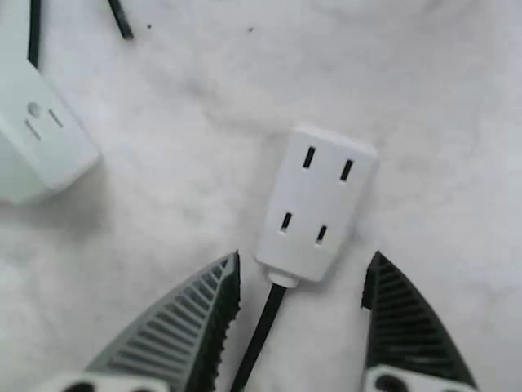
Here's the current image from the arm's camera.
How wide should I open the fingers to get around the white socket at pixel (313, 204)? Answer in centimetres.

2.8

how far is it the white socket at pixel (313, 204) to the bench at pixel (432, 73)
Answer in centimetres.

5.9

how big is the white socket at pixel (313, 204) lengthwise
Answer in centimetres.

5.1

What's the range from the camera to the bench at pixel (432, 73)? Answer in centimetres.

12.4

